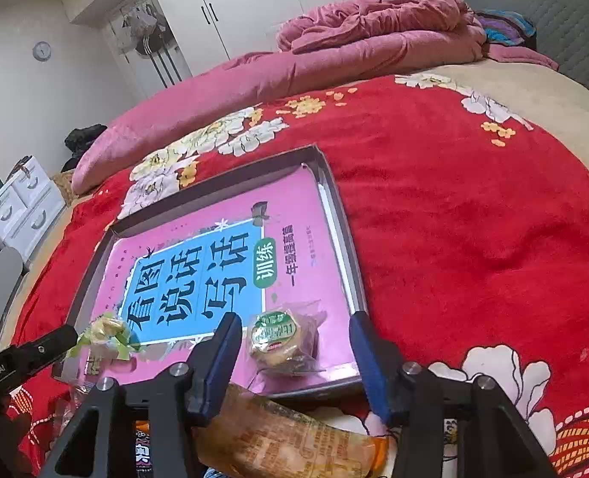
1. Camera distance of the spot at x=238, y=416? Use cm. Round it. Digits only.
9
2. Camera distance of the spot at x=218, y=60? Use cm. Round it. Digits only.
201
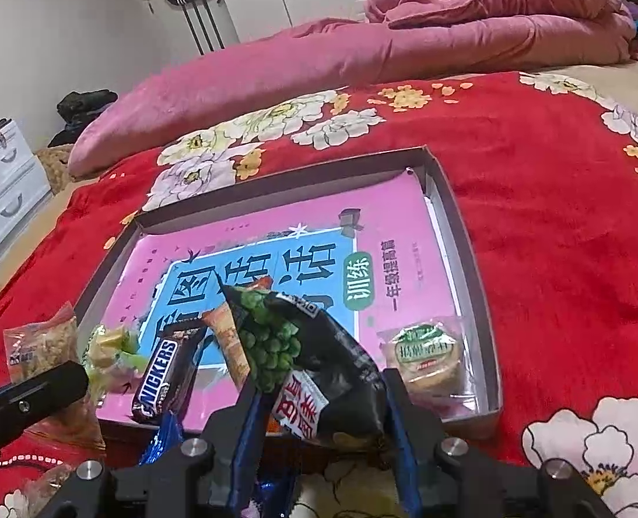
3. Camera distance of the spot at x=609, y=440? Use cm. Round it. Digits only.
10
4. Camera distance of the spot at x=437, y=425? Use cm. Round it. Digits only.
8
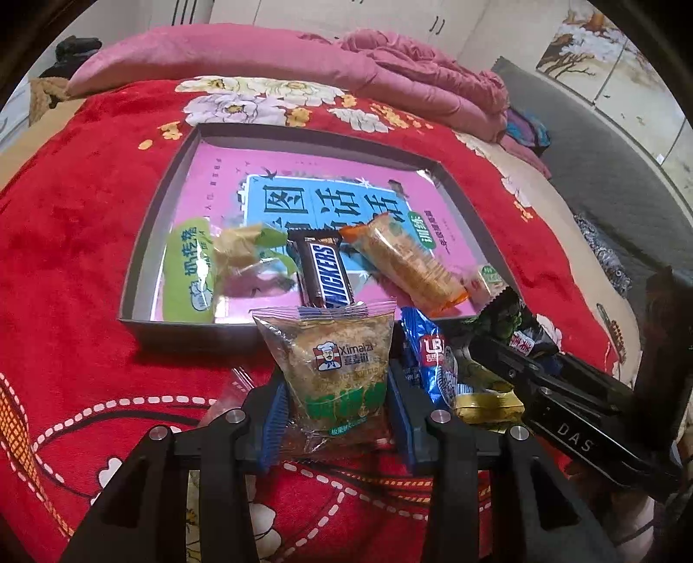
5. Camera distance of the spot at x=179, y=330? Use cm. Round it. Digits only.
11
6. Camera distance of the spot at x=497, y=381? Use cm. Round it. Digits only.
17
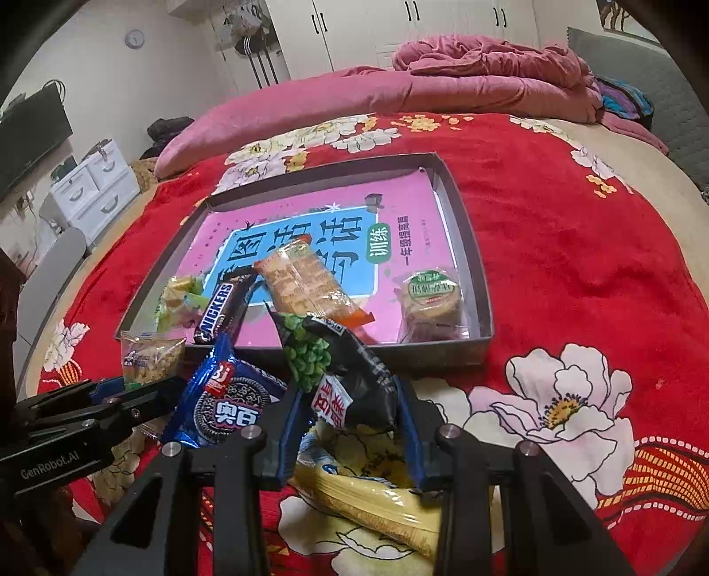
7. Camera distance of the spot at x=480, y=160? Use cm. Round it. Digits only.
26
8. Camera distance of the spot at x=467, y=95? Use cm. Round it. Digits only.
44
